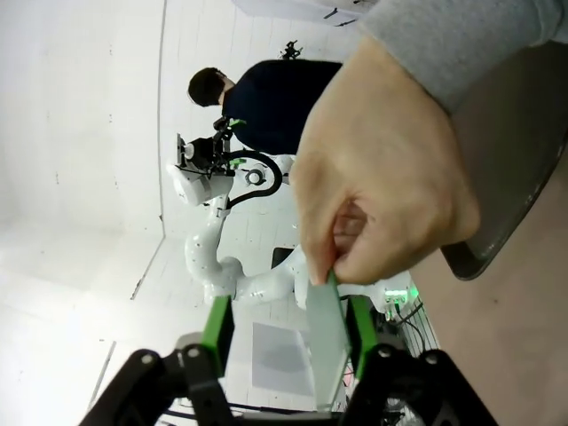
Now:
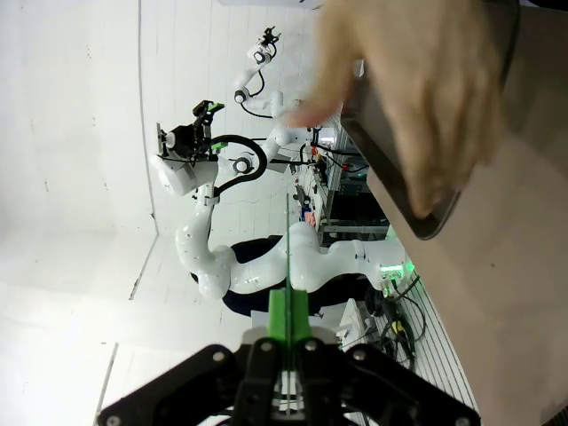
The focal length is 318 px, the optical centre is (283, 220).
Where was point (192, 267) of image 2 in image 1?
[199, 277]
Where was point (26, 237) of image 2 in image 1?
[32, 227]
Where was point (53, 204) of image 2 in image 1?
[63, 197]
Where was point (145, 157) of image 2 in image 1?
[158, 159]
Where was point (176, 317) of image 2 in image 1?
[176, 321]
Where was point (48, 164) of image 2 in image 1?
[61, 157]
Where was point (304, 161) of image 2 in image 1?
hidden
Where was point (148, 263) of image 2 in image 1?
[153, 264]
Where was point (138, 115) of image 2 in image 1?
[155, 117]
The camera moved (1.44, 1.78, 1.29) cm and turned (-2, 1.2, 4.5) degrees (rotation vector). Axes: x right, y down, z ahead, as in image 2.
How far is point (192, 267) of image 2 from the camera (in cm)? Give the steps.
Match in image 1: (199, 277)
Lens distortion: small
Corrected for the turn = (199, 277) rotated by (2, -1.2, -4.5) degrees = (197, 273)
Parallax in y = 273 - 267 = 6 px, too small to triangulate
Depth by eye: about 102.3 cm
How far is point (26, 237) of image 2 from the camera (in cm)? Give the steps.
Match in image 1: (32, 227)
Lens distortion: too large to triangulate
Depth by eye: about 332.5 cm
